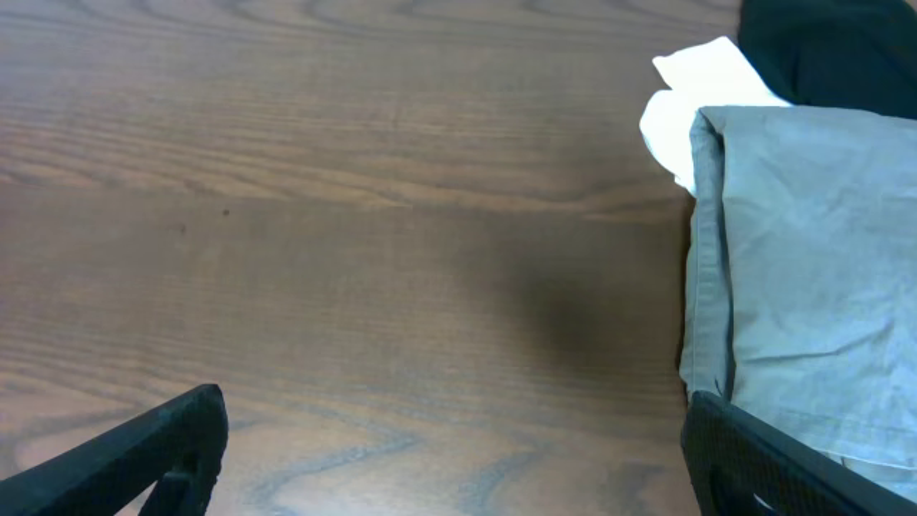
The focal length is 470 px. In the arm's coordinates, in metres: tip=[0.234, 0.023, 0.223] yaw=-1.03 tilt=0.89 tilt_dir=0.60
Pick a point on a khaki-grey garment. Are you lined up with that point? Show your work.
Khaki-grey garment: at (804, 252)
Going straight down, the gripper lands at: (481, 467)
Offset right in the image ~ 0.210 m
Offset up in the image ~ 0.124 m
Image right, in the arm's axes = (cos(yaw), sin(yaw)) = (cos(-1.03), sin(-1.03)) = (0.515, -0.857)
Image up, in the arm's axes = (-sin(yaw), cos(yaw)) = (0.857, 0.515)
Move = offset right * image right + offset up * image up = 0.210 * (0.515, -0.857) + 0.124 * (0.857, 0.515) = (0.214, -0.116) m
New position = tip + move = (0.234, 0.023) + (0.214, -0.116) = (0.448, -0.093) m
Distance to move = sqrt(0.214**2 + (-0.116)**2) = 0.243 m
Lined up (within 0.02 m)? 0.243 >= 0.02, so no
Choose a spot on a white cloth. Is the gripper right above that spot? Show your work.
White cloth: at (708, 73)
Going straight down, the gripper lands at: (481, 467)
Offset right in the image ~ 0.212 m
Offset up in the image ~ 0.326 m
Image right, in the arm's axes = (cos(yaw), sin(yaw)) = (cos(-1.03), sin(-1.03)) = (0.515, -0.857)
Image up, in the arm's axes = (-sin(yaw), cos(yaw)) = (0.857, 0.515)
Move = offset right * image right + offset up * image up = 0.212 * (0.515, -0.857) + 0.326 * (0.857, 0.515) = (0.389, -0.014) m
New position = tip + move = (0.234, 0.023) + (0.389, -0.014) = (0.623, 0.009) m
Distance to move = sqrt(0.389**2 + (-0.014)**2) = 0.389 m
Lined up (within 0.02 m)? 0.389 >= 0.02, so no
